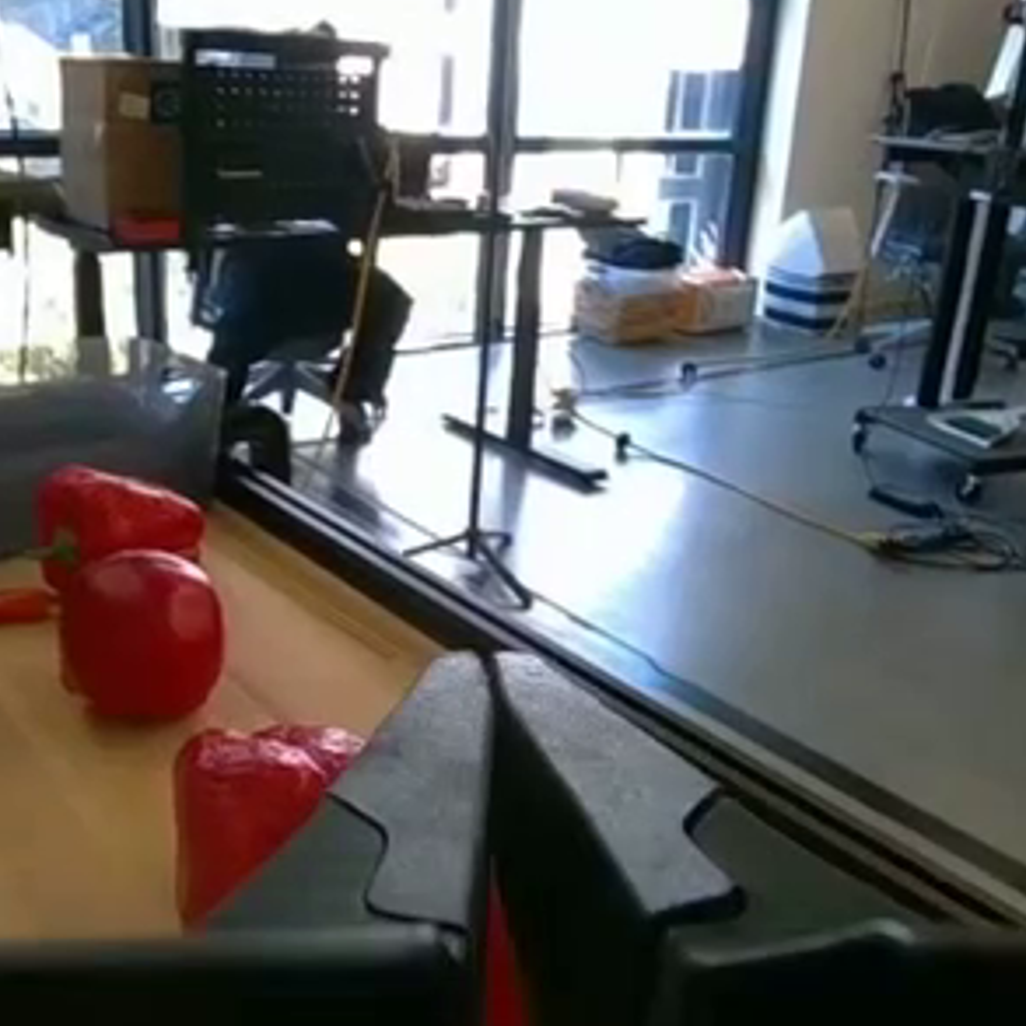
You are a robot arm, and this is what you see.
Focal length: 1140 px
From the middle of the image, which direction, right or left, should a sideways sweep go so that it meets the red pepper seen at x=113, y=516 on its way to the border?
left
Suppose a half-photo thumbnail must include the red tomato seen at x=145, y=625. Which half, left or right, should it show?
left
